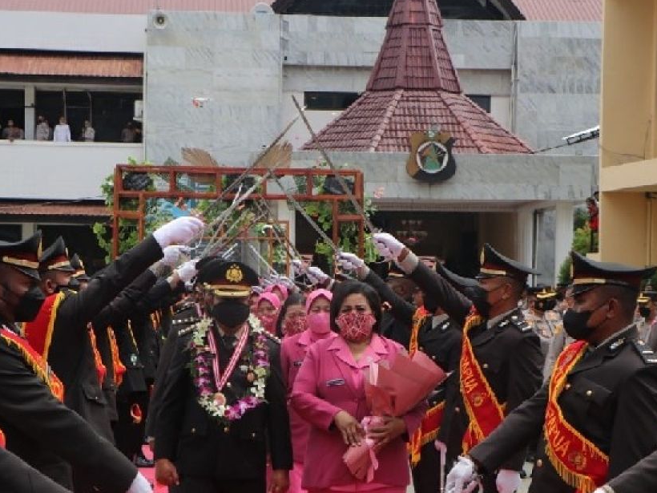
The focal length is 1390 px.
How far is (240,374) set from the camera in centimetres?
835

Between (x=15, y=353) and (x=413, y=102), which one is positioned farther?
(x=413, y=102)

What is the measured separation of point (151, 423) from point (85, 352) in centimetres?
62

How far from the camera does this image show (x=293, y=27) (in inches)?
1408

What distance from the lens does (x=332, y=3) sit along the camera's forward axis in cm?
3714

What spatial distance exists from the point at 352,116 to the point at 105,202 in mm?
6282

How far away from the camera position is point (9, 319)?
20.6ft

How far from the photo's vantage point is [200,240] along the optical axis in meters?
18.4

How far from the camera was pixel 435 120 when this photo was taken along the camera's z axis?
31439 mm

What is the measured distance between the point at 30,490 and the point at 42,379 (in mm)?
1832

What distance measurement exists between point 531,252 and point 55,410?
94.2ft

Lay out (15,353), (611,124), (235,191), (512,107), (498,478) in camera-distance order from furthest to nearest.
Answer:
(512,107), (611,124), (235,191), (498,478), (15,353)

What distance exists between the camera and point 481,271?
9223 mm

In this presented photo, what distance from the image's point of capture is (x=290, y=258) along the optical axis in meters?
18.6

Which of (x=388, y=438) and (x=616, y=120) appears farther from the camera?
(x=616, y=120)

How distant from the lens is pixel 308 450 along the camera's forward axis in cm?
842

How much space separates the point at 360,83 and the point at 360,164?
6605mm

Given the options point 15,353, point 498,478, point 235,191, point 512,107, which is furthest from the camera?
point 512,107

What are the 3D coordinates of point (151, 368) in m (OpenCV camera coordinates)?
(-1.87, 1.29, 14.67)

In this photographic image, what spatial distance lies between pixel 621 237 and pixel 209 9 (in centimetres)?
1539

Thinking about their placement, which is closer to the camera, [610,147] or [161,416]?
[161,416]

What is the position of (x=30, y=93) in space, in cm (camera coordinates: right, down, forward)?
(-776, -399, 3611)

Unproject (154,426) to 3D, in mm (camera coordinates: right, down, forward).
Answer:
(-1060, 1092, 8443)
